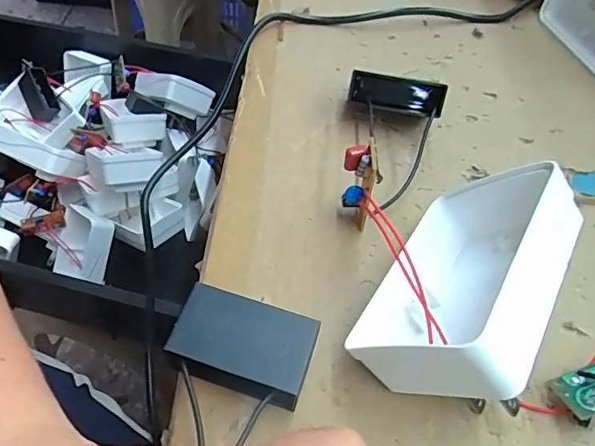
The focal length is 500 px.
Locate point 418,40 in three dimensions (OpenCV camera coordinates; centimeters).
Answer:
(8.0, -12.1, 33.5)

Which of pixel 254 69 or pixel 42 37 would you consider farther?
pixel 42 37

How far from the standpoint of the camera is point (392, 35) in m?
0.335

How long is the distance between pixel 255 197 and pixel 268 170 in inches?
0.77

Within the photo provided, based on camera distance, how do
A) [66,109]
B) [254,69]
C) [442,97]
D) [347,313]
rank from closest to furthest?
[347,313] < [442,97] < [254,69] < [66,109]

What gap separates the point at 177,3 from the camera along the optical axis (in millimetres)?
1100

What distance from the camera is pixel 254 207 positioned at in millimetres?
230

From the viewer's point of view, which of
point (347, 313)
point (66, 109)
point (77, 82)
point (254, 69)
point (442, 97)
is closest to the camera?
point (347, 313)

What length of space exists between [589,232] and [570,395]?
9.2 centimetres

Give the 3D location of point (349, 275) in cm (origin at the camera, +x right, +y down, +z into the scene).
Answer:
(2.2, 2.2, 21.2)

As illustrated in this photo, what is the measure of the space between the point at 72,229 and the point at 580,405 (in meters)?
0.436

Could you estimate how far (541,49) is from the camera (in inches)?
13.61

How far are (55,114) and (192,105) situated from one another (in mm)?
142

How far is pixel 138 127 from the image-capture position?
0.479m

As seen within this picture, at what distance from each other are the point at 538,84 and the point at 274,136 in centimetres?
17.0

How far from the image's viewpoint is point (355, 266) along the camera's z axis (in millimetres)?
214

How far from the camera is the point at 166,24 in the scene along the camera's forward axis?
1.179 metres

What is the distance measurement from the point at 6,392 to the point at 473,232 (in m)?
0.181

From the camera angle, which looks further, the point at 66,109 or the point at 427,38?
the point at 66,109

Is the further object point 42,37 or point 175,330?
point 42,37

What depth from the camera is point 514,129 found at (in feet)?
0.922

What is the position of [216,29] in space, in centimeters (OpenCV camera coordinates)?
(-24.6, -59.1, 150.1)

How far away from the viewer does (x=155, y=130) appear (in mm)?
485
